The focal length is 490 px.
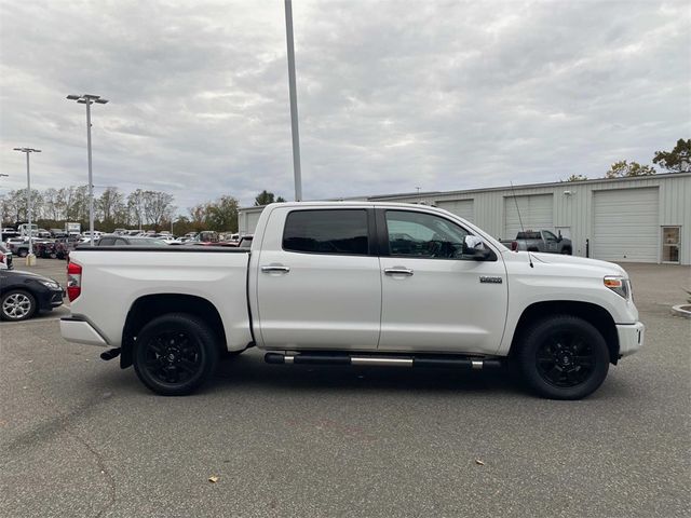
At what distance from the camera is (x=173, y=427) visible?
161 inches

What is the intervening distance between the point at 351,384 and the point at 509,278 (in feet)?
6.55

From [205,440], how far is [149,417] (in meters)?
0.82

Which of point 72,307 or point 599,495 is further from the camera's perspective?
point 72,307

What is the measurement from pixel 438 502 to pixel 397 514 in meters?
0.29

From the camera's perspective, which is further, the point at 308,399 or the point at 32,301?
the point at 32,301

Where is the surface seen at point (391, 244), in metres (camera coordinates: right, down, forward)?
(0.45, -0.14, 4.82)

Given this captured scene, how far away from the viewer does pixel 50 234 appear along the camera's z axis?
211ft

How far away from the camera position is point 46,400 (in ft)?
15.7

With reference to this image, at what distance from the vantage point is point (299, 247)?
487 centimetres

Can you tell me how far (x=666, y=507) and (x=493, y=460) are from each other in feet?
3.42

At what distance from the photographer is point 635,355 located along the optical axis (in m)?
6.43

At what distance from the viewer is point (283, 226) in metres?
4.95

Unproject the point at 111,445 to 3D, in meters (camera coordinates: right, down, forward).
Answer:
(-1.80, 1.44, 3.76)

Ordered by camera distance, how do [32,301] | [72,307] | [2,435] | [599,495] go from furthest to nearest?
[32,301], [72,307], [2,435], [599,495]

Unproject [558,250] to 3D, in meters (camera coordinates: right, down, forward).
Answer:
(11.34, -0.43, 25.92)

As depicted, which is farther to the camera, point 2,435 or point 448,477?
point 2,435

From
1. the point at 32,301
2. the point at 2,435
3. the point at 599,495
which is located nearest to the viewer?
the point at 599,495

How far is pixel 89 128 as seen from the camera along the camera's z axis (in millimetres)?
25109

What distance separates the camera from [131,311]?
486 centimetres

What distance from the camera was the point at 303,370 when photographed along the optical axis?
588 centimetres

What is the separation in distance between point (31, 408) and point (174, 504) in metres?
2.51

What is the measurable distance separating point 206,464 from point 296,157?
9.08 m
